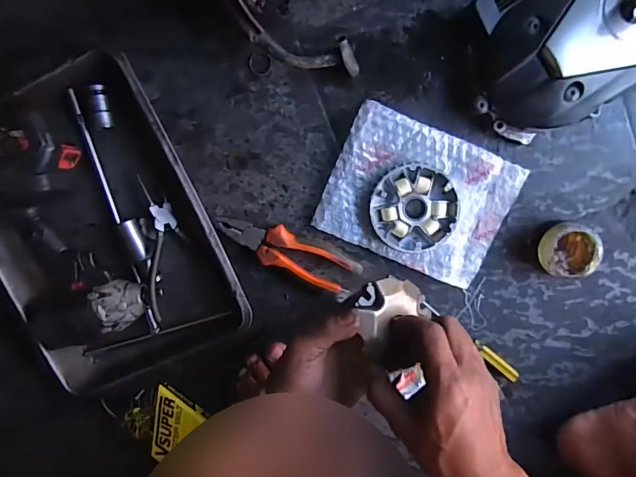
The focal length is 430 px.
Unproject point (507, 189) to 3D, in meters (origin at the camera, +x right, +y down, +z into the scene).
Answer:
(0.206, -0.053, 0.469)

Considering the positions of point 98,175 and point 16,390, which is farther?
point 16,390

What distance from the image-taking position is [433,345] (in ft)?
1.091

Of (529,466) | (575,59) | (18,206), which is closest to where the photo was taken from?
(575,59)

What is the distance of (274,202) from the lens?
0.497 m

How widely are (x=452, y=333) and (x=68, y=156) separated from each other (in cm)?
42.2

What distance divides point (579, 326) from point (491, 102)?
0.922 ft

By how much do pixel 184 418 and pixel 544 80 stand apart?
0.542m

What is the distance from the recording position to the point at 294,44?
466 mm

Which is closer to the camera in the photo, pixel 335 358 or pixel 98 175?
pixel 335 358

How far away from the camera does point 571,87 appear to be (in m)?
0.413

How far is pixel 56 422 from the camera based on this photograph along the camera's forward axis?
22.51 inches

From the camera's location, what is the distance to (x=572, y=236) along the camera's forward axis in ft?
1.547

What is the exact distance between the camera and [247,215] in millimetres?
498

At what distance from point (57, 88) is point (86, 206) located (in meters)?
0.132

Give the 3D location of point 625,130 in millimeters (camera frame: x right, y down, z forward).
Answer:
(332, -117, 469)

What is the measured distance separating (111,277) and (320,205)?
0.247 meters

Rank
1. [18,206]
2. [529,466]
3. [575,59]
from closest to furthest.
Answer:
[575,59], [18,206], [529,466]

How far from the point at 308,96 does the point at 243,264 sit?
20.8 centimetres

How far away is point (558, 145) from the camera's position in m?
0.475

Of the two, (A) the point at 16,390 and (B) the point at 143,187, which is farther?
(A) the point at 16,390

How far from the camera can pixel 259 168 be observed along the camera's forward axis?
0.488 metres

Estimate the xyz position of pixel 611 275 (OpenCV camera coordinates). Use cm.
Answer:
(33.2, 4.2, 49.3)
